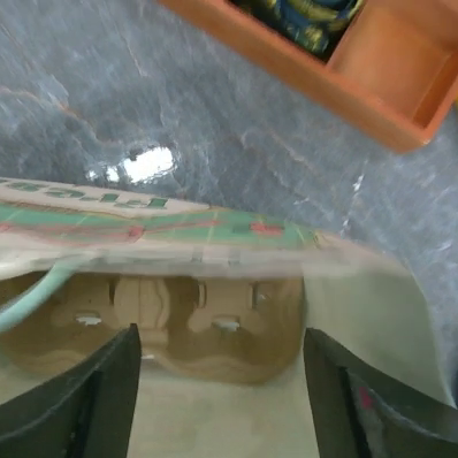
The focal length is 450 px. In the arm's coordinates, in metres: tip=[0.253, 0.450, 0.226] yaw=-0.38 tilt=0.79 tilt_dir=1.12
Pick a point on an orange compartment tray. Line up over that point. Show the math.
Orange compartment tray: pixel (392, 77)
Where the gripper would land: (203, 283)
Offset right in the picture ≈ 0.151 m
Offset up in the picture ≈ 0.163 m
Picture right, in the arm's axes = (cos(yaw), sin(yaw)) = (cos(-0.38), sin(-0.38)) = (0.929, -0.371)
Picture up, in the arm's axes = (-sin(yaw), cos(yaw)) = (0.371, 0.929)
Move = offset right · picture right + offset up · picture up = 0.151 · (0.929, -0.371) + 0.163 · (0.371, 0.929) = (0.201, 0.095) m
New position = tip + move = (0.253, 0.450) + (0.201, 0.095) = (0.454, 0.545) m
Length of the move = √(0.201² + 0.095²) = 0.222 m
Already lined up (within 0.02 m)? 0.222 ≥ 0.02, so no
